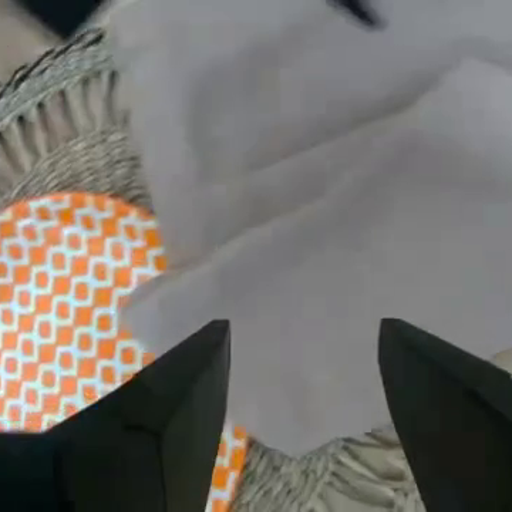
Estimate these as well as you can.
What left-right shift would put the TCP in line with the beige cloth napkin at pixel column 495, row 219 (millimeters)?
right 99

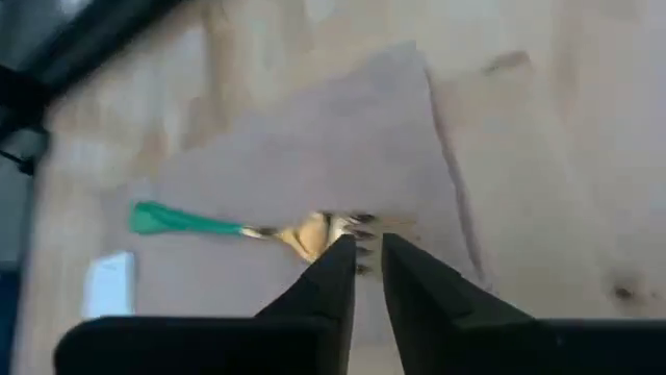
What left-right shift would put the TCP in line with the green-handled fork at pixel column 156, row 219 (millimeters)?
left 127

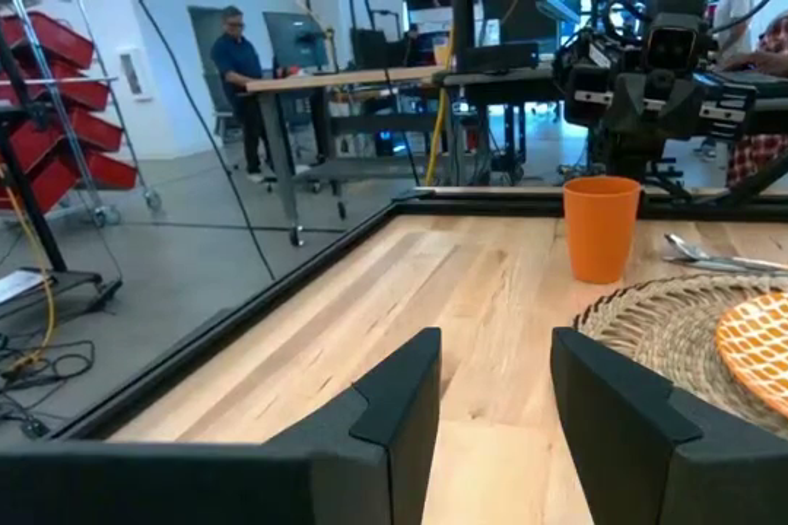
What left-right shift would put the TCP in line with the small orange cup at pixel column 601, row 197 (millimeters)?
right 126

